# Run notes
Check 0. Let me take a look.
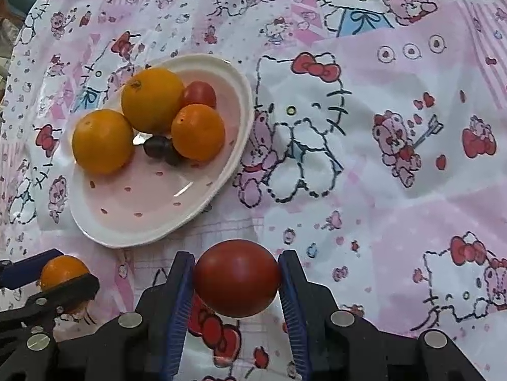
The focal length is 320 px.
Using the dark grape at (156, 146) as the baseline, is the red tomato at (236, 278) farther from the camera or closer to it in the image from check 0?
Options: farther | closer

closer

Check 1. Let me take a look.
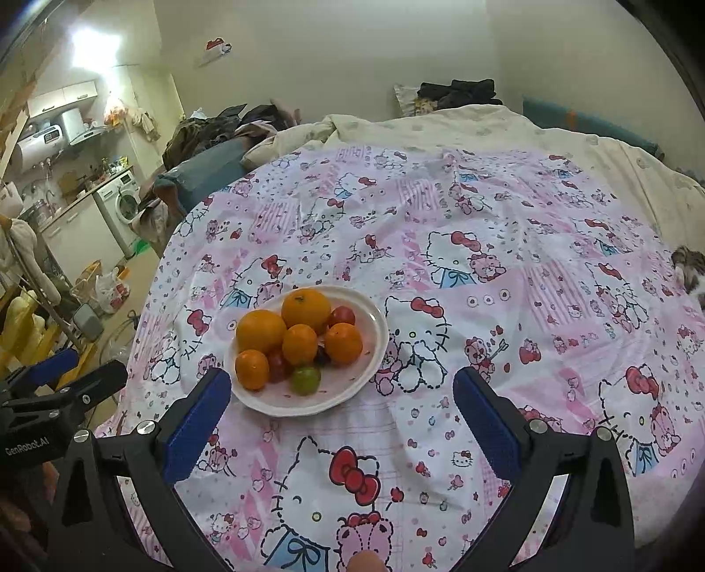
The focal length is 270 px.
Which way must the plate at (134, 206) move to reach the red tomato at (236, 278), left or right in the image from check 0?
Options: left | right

right

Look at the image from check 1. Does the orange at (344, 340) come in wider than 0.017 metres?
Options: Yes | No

Yes

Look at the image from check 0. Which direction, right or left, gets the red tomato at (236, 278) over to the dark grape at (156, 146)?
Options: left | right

left

